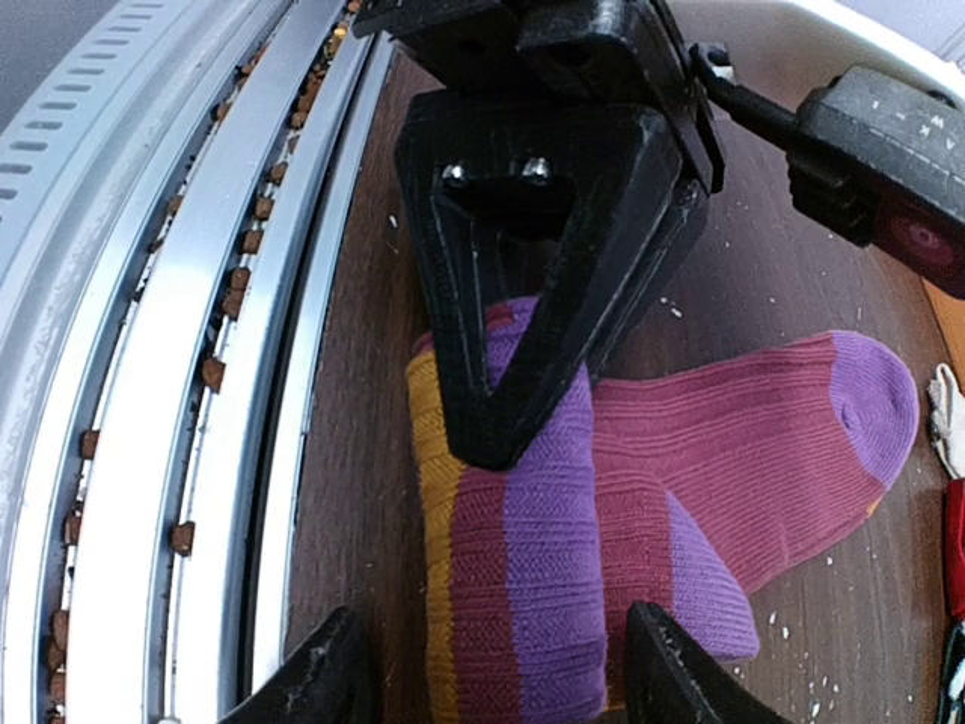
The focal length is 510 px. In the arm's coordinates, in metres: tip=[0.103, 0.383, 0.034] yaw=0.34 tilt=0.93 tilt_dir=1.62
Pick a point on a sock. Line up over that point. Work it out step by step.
Sock: pixel (778, 445)
Spot straight below the gripper: (497, 634)
Gap right in the image ≈ 0.110 m
Gap up in the image ≈ 0.050 m
Image right, in the arm's axes = (cos(yaw), sin(yaw)) = (cos(0.34), sin(0.34)) = (0.943, 0.333)
Image up, in the arm's axes = (-sin(yaw), cos(yaw)) = (-0.333, 0.943)
Move = gap right · image right + gap up · image up = 0.110 · (0.943, 0.333) + 0.050 · (-0.333, 0.943) = (0.087, 0.084) m
New position = tip + move = (0.103, 0.383) + (0.087, 0.084) = (0.190, 0.467) m
Distance to move = √(0.087² + 0.084²) = 0.121 m
Lined up before the move (within 0.02 m)? 0.121 ≥ 0.02, so no
